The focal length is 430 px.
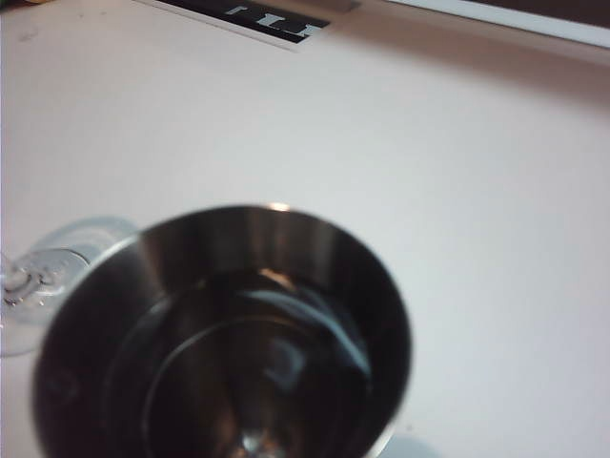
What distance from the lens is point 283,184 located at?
0.317 meters

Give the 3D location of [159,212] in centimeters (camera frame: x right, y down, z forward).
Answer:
(-10.6, -1.1, 30.6)

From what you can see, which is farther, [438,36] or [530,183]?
[438,36]

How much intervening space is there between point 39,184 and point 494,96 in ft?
1.233

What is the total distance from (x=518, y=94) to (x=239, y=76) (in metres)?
0.257

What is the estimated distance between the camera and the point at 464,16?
470 millimetres

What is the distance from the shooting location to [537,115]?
348 mm

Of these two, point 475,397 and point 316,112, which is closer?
point 475,397

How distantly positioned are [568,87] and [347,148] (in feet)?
0.665

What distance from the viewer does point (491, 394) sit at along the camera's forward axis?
205mm

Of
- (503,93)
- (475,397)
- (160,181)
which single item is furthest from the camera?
(503,93)

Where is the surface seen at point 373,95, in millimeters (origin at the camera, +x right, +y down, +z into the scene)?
(56, -118, 389)

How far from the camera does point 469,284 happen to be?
0.809 ft

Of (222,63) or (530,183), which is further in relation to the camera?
(222,63)

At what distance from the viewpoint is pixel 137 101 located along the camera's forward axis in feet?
1.350

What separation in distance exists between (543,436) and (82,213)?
30.9cm

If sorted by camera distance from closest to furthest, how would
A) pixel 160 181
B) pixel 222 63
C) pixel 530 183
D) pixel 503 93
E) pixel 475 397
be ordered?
pixel 475 397 < pixel 530 183 < pixel 160 181 < pixel 503 93 < pixel 222 63

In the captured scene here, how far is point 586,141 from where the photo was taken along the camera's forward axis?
323mm

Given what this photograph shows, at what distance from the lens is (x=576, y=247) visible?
0.848 ft

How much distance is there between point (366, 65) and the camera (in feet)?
1.399

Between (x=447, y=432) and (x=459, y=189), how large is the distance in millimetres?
163

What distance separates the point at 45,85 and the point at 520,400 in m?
0.498

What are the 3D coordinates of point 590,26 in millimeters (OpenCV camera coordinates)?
(254, -183, 392)
